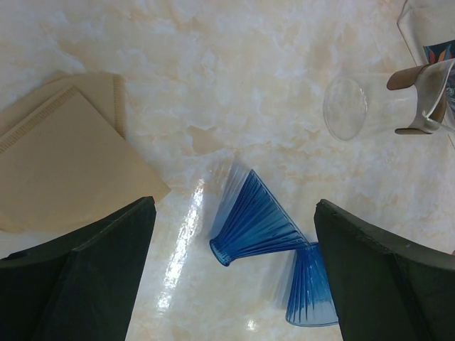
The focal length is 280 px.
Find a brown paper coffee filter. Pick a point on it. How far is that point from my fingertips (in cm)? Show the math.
Where the fingertips would meet: at (232, 206), depth ≈ 14.9 cm
Brown paper coffee filter: at (70, 170), depth ≈ 22.4 cm
Ahead = object depth - fingertip depth = 22.4 - 14.9 = 7.5 cm
Right of the fingertips ≈ -13.2 cm
Down from the fingertips ≈ -1.9 cm
Total distance = sqrt(ahead^2 + right^2 + down^2) = sqrt(7.5^2 + (-13.2)^2 + (-1.9)^2) = 15.3 cm
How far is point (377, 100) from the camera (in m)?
0.41
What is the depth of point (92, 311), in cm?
8.7
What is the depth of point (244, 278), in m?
0.32
